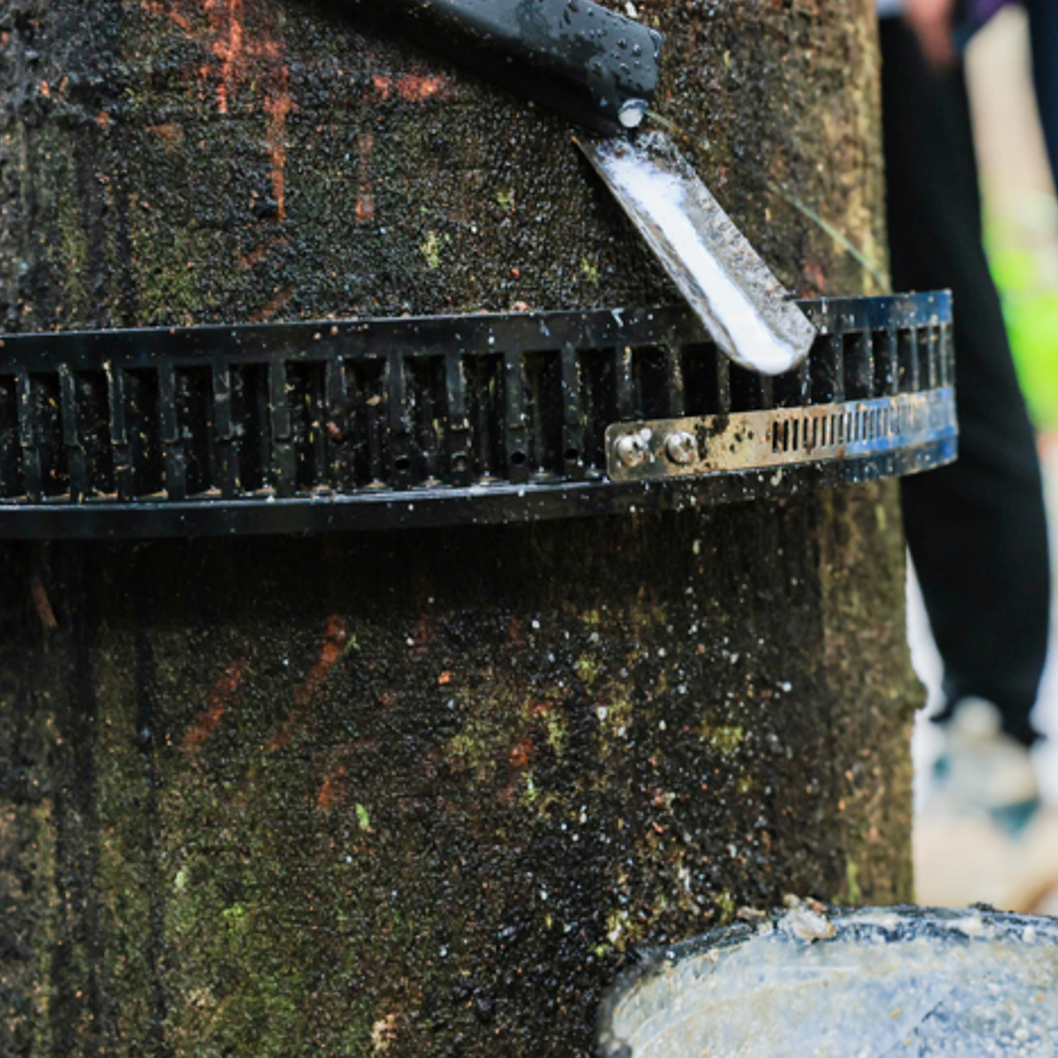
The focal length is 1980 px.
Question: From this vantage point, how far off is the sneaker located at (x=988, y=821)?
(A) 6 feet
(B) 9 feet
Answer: (A) 6 feet

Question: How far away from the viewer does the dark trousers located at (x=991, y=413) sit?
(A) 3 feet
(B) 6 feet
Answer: (B) 6 feet

